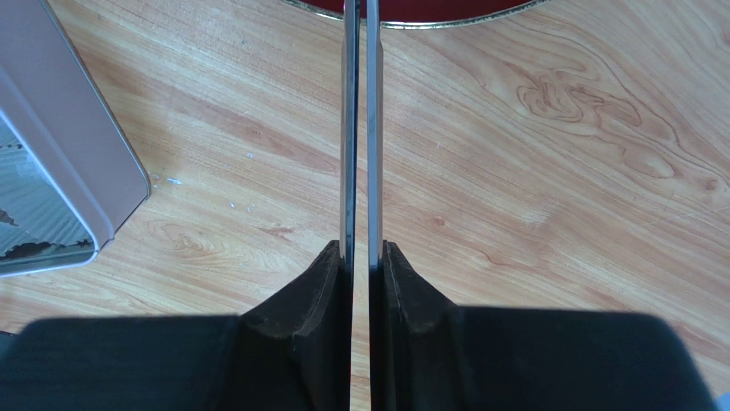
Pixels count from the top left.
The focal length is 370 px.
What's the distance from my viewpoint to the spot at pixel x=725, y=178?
About 9.5 inches

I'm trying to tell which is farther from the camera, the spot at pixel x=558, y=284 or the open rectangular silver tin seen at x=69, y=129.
The spot at pixel x=558, y=284

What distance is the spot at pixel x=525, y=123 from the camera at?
About 8.6 inches

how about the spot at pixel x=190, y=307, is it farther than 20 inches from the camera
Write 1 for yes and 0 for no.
0

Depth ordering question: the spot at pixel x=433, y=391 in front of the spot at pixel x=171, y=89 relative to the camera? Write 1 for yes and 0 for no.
1

